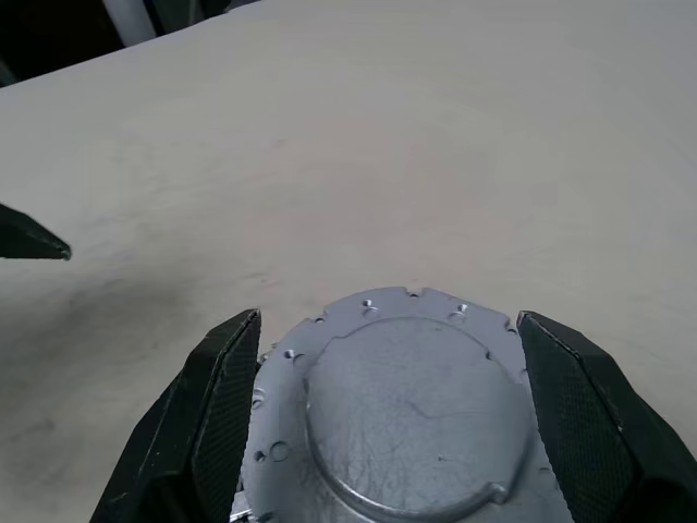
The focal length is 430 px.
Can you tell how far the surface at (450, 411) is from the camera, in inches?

Approximately 3.9 in

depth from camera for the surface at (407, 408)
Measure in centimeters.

Approximately 10.2 cm

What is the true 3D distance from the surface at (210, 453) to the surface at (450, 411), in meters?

Approximately 0.056 m

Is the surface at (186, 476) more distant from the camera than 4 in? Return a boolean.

False

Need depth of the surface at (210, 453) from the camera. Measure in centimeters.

Approximately 6.8 cm

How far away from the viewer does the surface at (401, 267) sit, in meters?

Approximately 0.183 m

